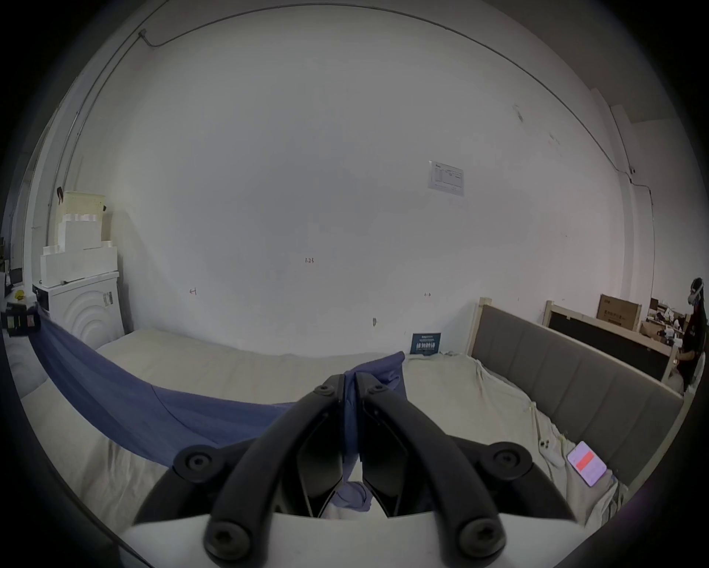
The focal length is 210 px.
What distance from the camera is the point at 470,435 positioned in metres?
0.47

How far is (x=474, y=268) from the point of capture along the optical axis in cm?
106.6

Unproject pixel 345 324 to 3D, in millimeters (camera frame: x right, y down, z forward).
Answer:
(-44, 198, 1025)

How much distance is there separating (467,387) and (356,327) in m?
0.59

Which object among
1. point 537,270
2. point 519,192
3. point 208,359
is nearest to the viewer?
point 208,359

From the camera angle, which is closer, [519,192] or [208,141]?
[208,141]

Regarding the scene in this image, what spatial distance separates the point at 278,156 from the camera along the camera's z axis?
2.797 ft

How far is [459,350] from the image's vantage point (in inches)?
44.79

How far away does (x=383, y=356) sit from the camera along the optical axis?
1.01 metres

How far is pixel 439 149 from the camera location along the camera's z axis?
93.7cm

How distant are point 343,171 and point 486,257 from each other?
92.1cm

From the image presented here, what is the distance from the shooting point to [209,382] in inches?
24.10

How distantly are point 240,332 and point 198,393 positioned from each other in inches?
17.78

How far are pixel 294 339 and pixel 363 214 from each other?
69.6 centimetres

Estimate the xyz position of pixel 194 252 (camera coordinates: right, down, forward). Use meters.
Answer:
(-0.825, -0.168, 0.871)

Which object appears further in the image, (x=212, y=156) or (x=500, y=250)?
(x=500, y=250)

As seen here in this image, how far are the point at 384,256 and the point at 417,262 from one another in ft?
0.57

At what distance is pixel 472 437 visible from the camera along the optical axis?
457 mm

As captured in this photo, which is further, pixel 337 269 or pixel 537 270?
pixel 537 270

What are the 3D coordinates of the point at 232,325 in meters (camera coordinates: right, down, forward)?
(-0.628, 0.208, 0.952)

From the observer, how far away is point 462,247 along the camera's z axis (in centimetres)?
103.8

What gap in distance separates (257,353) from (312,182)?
863mm

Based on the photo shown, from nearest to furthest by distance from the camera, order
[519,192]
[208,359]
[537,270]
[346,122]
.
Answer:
1. [208,359]
2. [346,122]
3. [519,192]
4. [537,270]
